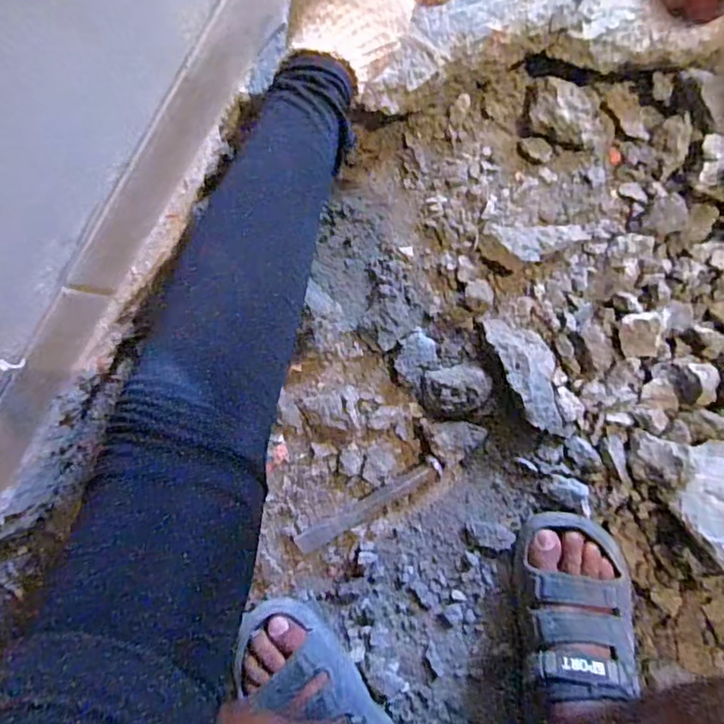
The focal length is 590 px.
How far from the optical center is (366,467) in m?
0.608

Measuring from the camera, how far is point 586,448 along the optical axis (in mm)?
602

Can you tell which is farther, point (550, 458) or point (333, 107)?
point (550, 458)

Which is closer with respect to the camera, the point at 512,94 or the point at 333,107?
the point at 333,107

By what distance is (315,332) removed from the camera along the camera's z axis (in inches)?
22.34

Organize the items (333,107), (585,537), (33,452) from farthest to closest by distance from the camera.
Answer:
(585,537) → (33,452) → (333,107)

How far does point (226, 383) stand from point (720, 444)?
0.494m

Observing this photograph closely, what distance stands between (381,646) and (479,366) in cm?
31.5

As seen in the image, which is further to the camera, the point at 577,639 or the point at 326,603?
the point at 326,603

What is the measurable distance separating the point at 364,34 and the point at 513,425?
39.7 cm

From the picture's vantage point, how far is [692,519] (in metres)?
0.545

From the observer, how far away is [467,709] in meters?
0.628

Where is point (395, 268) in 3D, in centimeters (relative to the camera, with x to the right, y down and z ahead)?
(3.5, -9.6, 60.2)

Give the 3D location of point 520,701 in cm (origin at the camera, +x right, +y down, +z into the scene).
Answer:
(16.7, 35.8, 61.8)

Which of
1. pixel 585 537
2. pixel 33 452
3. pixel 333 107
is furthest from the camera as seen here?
pixel 585 537

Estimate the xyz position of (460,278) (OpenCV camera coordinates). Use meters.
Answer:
(0.100, -0.085, 0.598)

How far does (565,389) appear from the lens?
60.0 centimetres

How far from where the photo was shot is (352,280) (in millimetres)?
603

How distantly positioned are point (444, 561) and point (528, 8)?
21.62 inches

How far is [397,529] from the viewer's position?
0.623 m

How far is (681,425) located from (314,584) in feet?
1.338

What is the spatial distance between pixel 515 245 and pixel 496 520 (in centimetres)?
28.8

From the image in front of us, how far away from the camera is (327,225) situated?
23.50 inches
